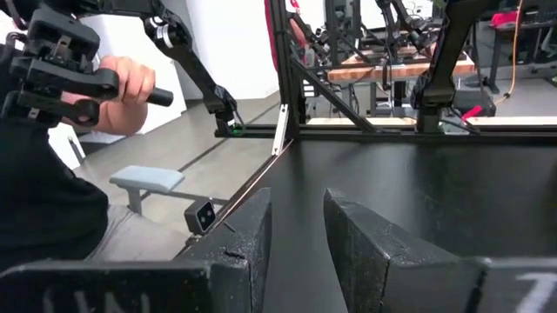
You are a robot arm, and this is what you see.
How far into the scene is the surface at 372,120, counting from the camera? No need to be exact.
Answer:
0.8 m
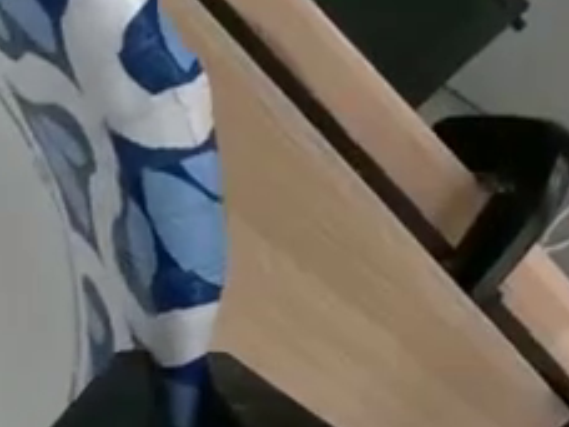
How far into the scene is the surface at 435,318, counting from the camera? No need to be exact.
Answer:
0.3 m
